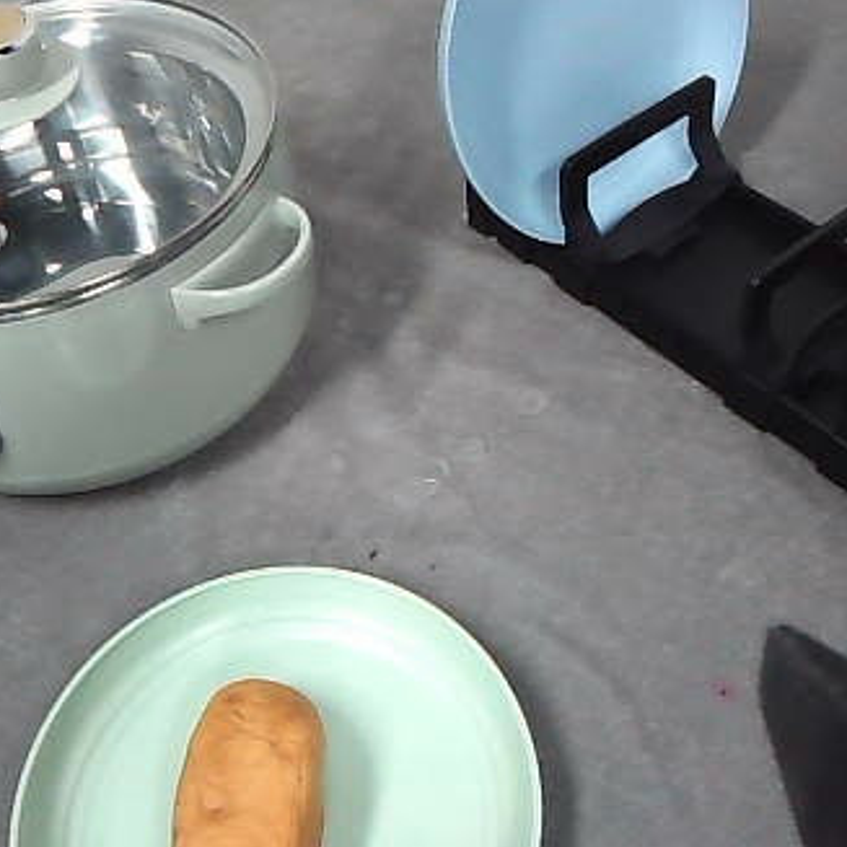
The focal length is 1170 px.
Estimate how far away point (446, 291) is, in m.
0.646
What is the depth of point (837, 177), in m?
0.670
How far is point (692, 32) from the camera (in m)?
0.639
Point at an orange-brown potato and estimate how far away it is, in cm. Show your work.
Location: (249, 786)
Edges: (177, 800), (322, 810)
Apparent size = sqrt((322 - 177)^2 + (810 - 800)^2) = 145 px
Actual size ≈ 5.2 cm
Depth = focal length * actual size / apparent size = 1170 * 5.2 / 145 = 42.0 cm
